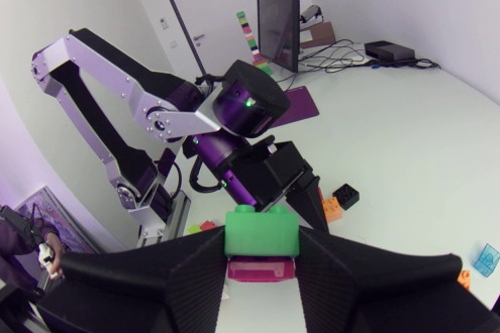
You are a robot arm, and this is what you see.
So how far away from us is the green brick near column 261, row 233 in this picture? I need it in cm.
~9.5 centimeters
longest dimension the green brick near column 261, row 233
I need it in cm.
~3.1 centimeters
